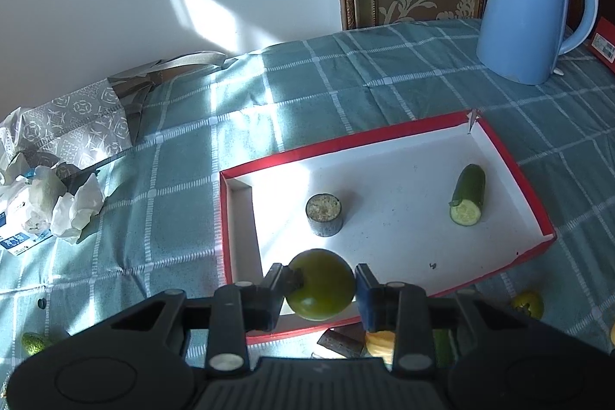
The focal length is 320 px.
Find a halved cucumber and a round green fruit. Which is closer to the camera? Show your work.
Halved cucumber: at (468, 201), depth ≈ 28.7 cm
Round green fruit: at (321, 285), depth ≈ 13.6 cm
Depths: 13.6 < 28.7
Closer to the camera: round green fruit
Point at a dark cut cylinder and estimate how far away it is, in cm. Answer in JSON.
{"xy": [324, 215], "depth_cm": 29.5}
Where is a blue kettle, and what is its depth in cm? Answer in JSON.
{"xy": [530, 9], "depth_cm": 36.1}
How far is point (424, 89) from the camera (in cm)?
44.9
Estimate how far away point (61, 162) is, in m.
0.39
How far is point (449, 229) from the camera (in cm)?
30.7
